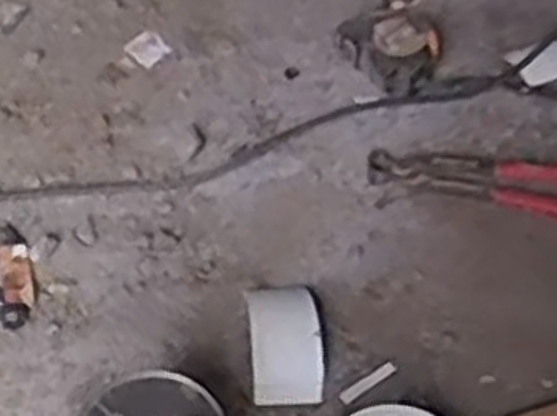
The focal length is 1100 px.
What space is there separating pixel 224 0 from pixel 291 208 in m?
0.24

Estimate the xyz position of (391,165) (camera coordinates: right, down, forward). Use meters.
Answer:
(0.093, -0.034, 0.906)

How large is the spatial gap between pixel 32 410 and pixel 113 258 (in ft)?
0.46

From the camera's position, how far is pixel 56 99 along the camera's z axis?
968mm

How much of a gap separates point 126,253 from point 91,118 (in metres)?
0.14

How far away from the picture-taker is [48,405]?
2.633 feet

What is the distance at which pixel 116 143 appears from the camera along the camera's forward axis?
0.94 meters

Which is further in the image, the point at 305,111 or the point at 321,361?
the point at 305,111

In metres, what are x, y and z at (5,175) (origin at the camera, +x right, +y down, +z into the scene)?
(-0.230, -0.027, 0.924)

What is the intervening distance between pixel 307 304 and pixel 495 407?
0.16 metres

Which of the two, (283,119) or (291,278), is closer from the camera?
(291,278)

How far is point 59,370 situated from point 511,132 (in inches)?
16.86

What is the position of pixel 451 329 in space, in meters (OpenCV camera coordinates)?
(0.132, 0.093, 0.834)

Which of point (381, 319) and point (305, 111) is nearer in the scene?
point (381, 319)

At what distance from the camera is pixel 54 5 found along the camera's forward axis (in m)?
1.02

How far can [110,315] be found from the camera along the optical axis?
0.84 metres

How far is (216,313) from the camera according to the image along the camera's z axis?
33.38 inches

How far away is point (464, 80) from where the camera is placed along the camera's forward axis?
3.177 feet

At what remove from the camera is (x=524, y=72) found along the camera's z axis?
38.47 inches

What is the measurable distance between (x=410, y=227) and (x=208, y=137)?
7.50 inches

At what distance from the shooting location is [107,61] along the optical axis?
3.255 feet
